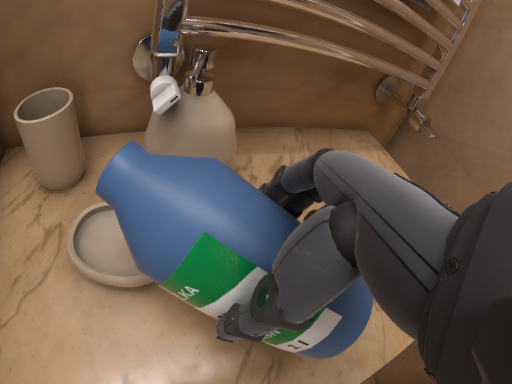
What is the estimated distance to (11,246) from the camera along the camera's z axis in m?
0.188

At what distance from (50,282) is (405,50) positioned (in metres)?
0.524

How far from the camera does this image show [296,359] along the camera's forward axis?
209 mm

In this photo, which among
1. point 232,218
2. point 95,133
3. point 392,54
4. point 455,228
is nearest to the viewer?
point 455,228

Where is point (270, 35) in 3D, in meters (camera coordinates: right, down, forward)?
(0.015, -0.157, 0.226)

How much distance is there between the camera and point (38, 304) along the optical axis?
0.167m

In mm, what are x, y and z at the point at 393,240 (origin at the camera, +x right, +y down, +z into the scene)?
(36, 13, 61)

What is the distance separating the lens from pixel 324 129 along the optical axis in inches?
20.05

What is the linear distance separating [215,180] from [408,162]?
2.064ft

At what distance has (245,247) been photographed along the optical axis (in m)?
0.131

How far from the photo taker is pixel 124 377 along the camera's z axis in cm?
15.8

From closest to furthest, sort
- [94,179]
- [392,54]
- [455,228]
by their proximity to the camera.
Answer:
1. [455,228]
2. [94,179]
3. [392,54]

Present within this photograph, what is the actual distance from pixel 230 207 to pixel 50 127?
21.1 centimetres

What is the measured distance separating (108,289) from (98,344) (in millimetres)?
55

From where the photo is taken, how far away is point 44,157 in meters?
0.209

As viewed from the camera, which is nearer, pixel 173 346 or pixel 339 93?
pixel 173 346

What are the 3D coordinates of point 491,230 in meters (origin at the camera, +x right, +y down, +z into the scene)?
(0.048, 0.008, 0.036)

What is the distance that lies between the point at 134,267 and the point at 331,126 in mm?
456

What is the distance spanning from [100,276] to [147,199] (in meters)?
0.121

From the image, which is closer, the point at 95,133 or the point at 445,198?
the point at 95,133

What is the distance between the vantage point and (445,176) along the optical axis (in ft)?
1.643

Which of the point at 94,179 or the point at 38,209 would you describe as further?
the point at 94,179

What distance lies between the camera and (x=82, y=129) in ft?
1.023
